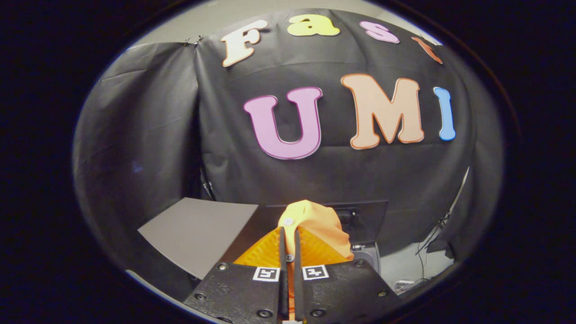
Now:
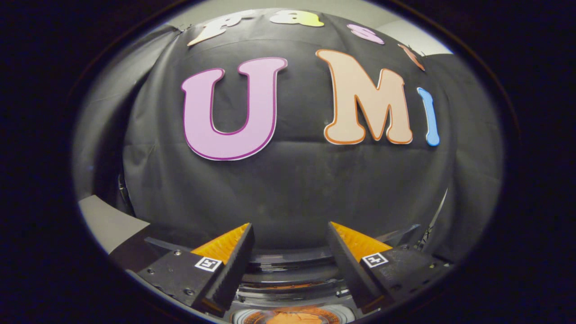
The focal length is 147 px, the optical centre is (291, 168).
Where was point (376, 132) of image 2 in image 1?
[389, 137]
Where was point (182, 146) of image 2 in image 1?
[257, 150]
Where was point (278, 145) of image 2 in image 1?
[323, 148]
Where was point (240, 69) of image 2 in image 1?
[289, 97]
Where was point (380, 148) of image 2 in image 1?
[394, 147]
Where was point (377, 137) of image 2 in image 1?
[389, 141]
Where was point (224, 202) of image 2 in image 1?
[291, 184]
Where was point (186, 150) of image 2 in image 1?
[261, 153]
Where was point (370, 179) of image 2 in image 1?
[385, 169]
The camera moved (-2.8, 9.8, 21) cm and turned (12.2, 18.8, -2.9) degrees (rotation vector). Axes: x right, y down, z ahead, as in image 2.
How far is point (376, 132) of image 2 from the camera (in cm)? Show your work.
Match in image 1: (389, 137)
Lens distortion: too large to triangulate
Depth ≈ 32.2 cm
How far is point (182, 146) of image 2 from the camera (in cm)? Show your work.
Match in image 1: (257, 150)
Lens distortion: too large to triangulate
Depth ≈ 32.9 cm
